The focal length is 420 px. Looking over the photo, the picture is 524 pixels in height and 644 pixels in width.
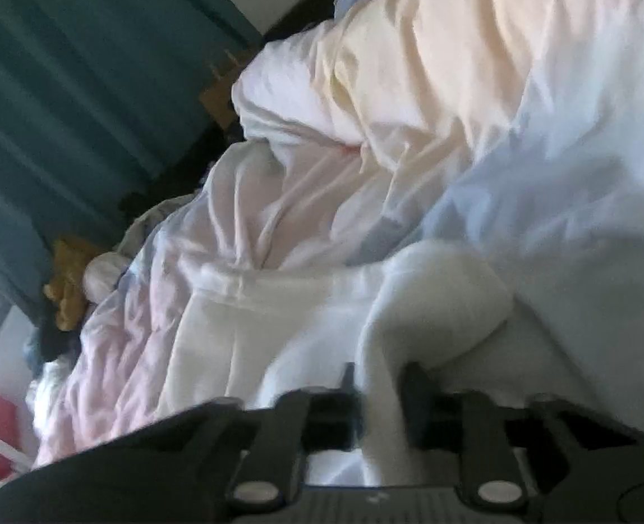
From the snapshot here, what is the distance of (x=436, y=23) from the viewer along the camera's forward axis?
9.12 inches

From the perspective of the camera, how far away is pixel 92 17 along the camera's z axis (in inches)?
51.20

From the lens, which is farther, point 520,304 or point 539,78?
point 539,78

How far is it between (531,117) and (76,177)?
1544mm

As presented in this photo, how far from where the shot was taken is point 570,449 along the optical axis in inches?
2.33

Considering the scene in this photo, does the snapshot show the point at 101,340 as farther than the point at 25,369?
No

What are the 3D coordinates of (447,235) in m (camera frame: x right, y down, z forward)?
(0.067, -0.014, 0.218)

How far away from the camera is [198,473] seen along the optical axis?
0.206 feet

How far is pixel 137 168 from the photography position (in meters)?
1.464

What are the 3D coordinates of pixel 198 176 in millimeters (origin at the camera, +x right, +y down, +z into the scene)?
(-465, -319, 1504)

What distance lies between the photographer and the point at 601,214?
0.152m

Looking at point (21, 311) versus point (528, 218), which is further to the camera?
point (21, 311)

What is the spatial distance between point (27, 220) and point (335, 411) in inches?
60.19

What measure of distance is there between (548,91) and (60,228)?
60.67 inches

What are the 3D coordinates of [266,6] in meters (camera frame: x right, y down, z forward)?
(-0.270, -1.084, 1.546)

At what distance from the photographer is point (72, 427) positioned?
1.353 ft

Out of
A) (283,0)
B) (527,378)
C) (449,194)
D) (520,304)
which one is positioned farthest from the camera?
(283,0)

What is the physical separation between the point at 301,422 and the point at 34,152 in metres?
1.628

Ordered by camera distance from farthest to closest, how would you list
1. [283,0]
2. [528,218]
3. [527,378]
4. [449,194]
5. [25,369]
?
[283,0], [25,369], [449,194], [528,218], [527,378]

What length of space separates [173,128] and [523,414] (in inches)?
66.45

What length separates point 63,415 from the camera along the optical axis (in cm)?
43.3

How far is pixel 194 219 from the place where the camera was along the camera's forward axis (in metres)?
0.449

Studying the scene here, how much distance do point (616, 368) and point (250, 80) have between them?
58.2 cm
